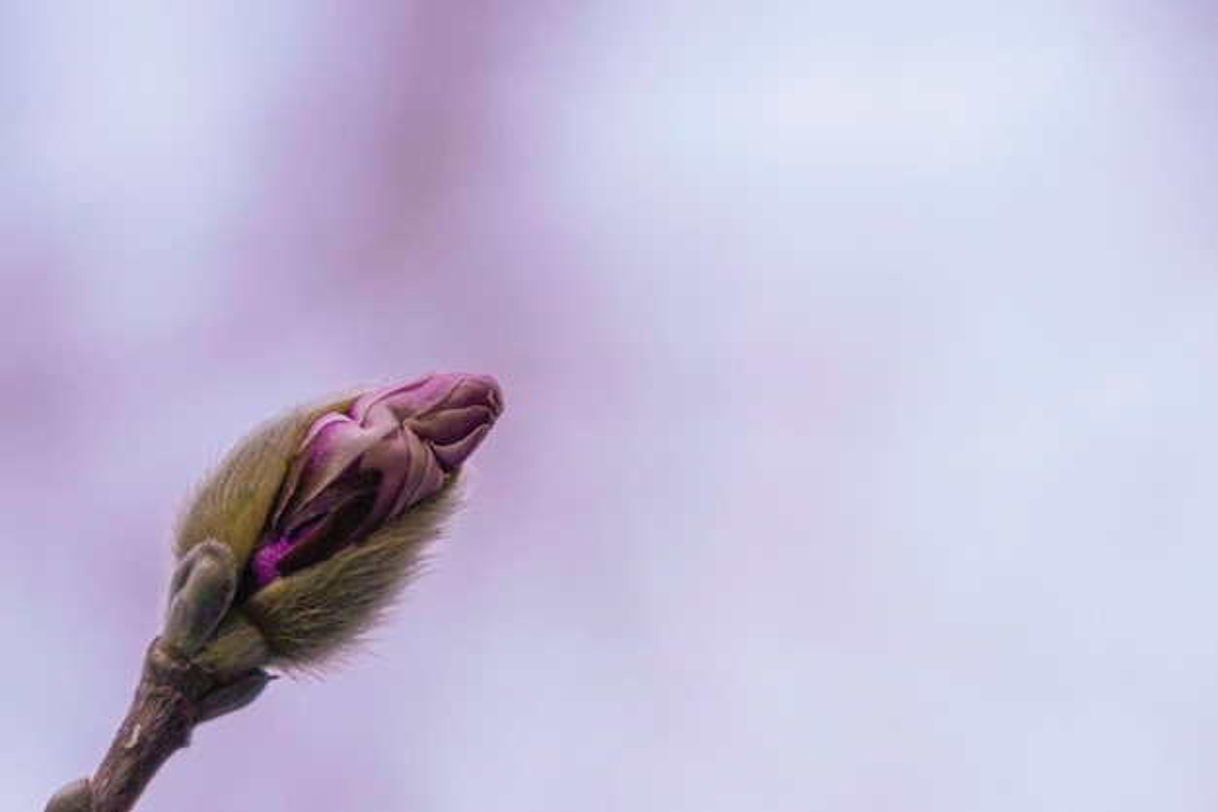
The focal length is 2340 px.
[INFO] the pink flower bud at (372, 466) grip opening (centimeters): 1
[INFO] true length of the pink flower bud at (372, 466) (centimeters): 3
[INFO] width (the green bud sheath at (320, 522)) (centimeters): 2
